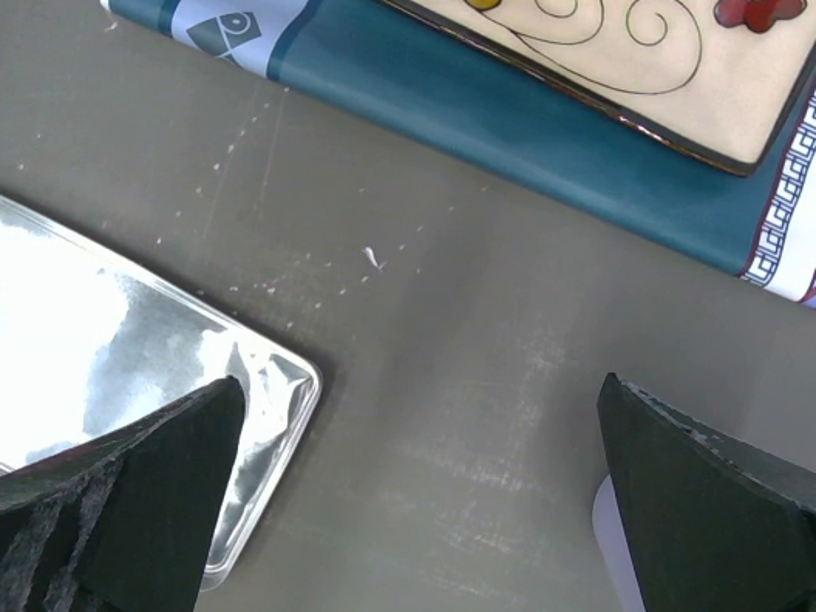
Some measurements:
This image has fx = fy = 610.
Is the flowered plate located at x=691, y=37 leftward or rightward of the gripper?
right

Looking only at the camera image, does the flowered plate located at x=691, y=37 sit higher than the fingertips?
yes

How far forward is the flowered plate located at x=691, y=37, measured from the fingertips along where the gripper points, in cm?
18.2

